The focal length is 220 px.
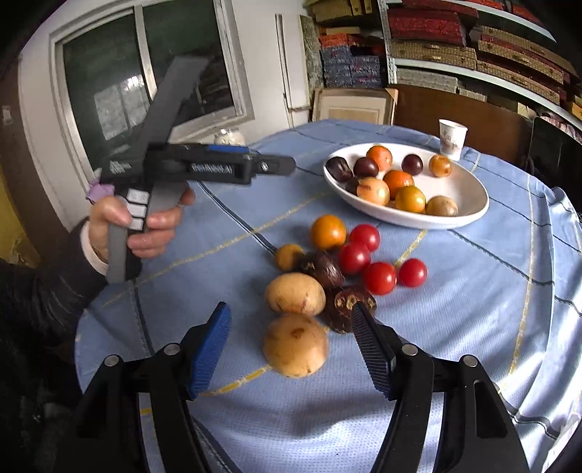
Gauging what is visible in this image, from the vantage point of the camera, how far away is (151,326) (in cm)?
17.0

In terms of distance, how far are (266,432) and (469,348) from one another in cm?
16.7

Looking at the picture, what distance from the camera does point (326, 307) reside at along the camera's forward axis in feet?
0.554

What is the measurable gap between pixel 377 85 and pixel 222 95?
1.047 meters

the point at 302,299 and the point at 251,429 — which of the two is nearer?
the point at 251,429

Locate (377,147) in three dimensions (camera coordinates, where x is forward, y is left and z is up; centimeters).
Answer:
(31.4, -13.6, 16.0)

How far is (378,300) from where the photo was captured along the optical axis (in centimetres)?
18.3

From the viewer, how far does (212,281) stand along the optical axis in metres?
0.220

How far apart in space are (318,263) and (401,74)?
4.877 ft

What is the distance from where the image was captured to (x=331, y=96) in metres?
1.327

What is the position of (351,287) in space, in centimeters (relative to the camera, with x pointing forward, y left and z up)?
(17.3, -4.7, -3.2)

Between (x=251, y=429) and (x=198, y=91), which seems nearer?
(x=251, y=429)

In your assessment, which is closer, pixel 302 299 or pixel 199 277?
pixel 302 299

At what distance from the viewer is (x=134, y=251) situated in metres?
0.173

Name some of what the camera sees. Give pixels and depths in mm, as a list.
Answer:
- dark fruit (346, 306): 162 mm

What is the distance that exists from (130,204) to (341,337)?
20.8 cm

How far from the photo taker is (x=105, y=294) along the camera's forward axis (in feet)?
0.657

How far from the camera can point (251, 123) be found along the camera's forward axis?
133.7cm
